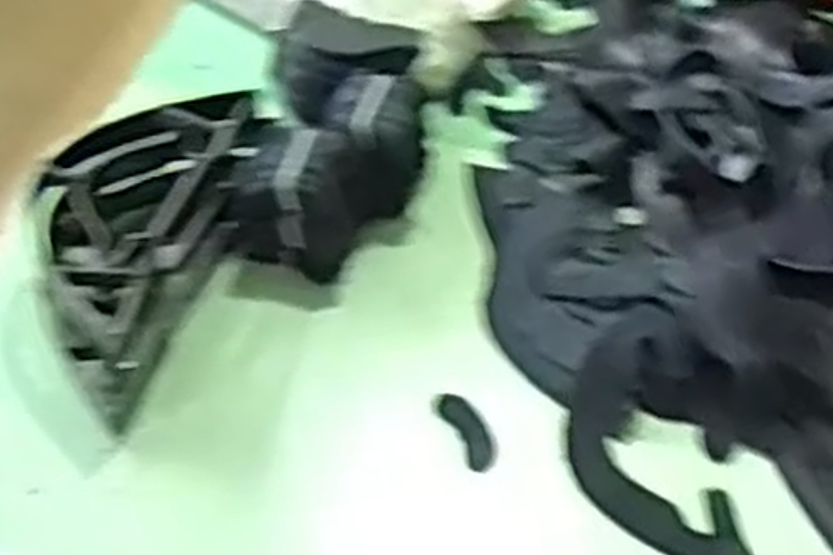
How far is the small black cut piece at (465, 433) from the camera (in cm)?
94.8
